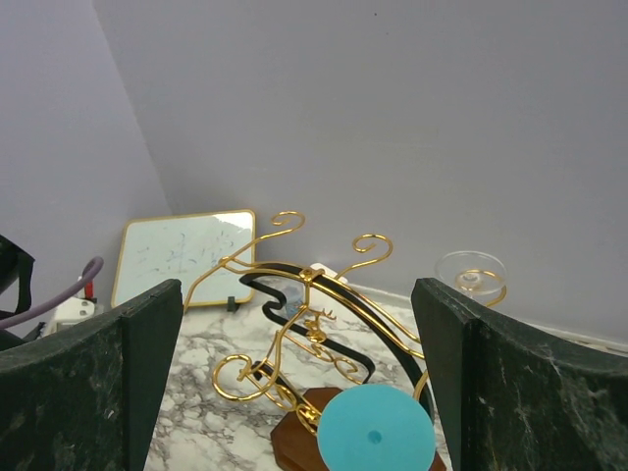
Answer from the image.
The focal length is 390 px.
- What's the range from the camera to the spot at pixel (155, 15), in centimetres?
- It's 70.6cm away.
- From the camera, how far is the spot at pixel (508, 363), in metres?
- The camera is 0.079m from the spot at pixel (508, 363).
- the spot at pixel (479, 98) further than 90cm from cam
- No.
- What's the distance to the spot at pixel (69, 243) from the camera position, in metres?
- 0.765m from the camera.
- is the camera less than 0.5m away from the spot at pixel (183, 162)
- No.
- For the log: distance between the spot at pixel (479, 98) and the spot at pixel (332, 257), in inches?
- ~16.4in
